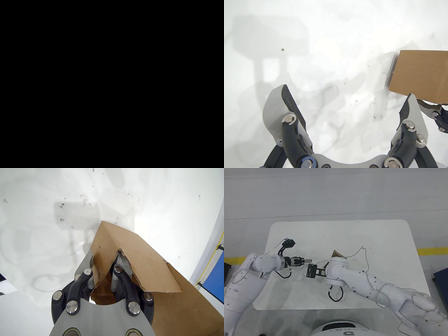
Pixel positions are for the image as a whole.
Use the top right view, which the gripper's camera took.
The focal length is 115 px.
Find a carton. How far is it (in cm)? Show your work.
Position in the image: (432, 76)
Edges: (446, 50), (446, 104)
Span in pixels = 104 − 50 = 54 px
True span ≈ 7.8 cm
Distance from the camera = focal length × true span ÷ span in pixels = 115 × 7.8 ÷ 54 = 16.6 cm
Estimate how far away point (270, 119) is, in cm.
8.1
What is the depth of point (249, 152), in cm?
12.8
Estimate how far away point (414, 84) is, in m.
0.19
